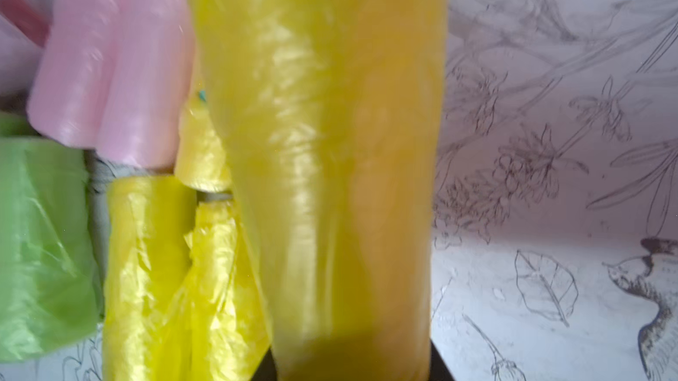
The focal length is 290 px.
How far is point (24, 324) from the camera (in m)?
0.183
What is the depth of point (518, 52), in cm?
19.6
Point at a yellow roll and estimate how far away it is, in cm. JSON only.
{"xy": [151, 205], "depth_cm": 17.9}
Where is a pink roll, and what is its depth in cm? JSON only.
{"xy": [70, 90], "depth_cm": 19.4}
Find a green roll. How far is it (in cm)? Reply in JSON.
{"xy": [39, 273], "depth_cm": 18.7}
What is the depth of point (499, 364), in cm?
18.6
